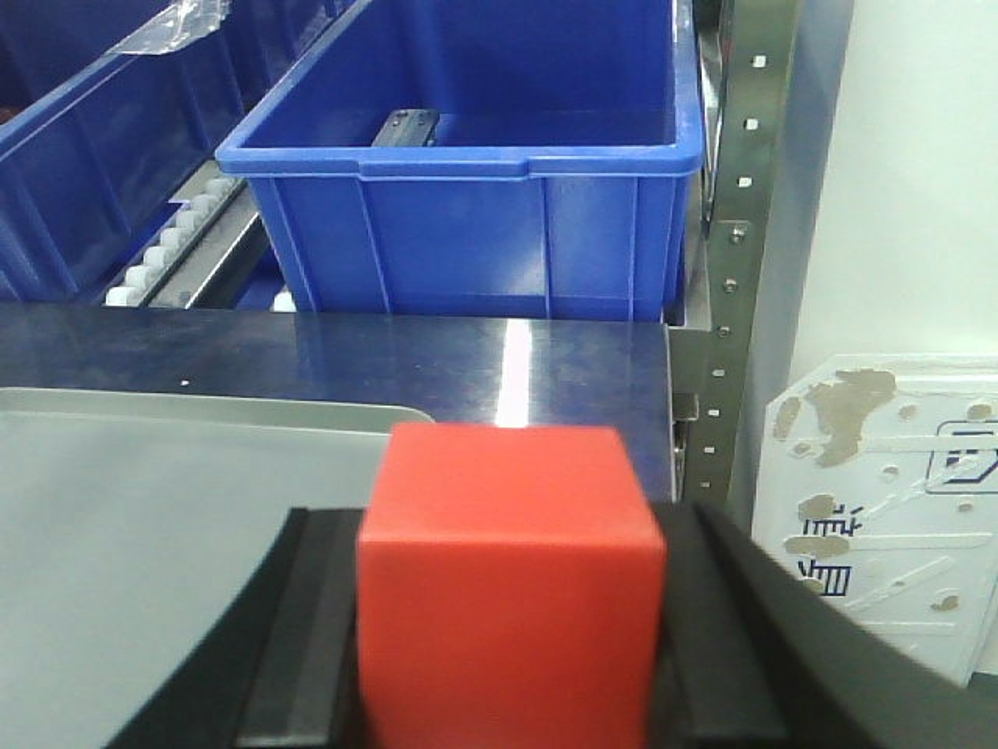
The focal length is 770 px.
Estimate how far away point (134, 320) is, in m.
0.65
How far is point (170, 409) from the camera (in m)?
0.51
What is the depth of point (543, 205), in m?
0.55
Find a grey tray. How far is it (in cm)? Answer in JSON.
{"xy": [123, 514], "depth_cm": 44.1}
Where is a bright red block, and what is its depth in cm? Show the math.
Position in the image: (509, 593)
Endpoints: (357, 585), (663, 585)
Size in pixels = 663 - 357 = 306 px
Actual size ~ 3.3 cm
Distance from the camera = focal length * actual size / size in pixels = 770 * 3.3 / 306 = 8.3 cm
